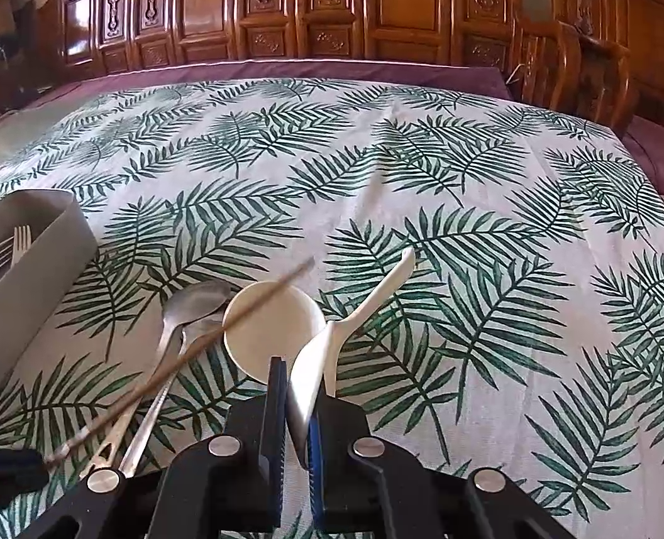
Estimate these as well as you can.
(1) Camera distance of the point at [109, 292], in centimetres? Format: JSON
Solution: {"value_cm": 25.0}
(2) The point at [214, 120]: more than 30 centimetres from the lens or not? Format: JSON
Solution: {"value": true}
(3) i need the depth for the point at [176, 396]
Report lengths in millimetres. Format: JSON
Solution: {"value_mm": 193}
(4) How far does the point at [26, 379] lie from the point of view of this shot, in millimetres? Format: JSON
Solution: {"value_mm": 192}
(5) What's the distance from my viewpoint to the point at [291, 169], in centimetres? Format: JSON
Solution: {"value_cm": 35.7}
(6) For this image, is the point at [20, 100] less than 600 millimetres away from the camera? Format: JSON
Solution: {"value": false}
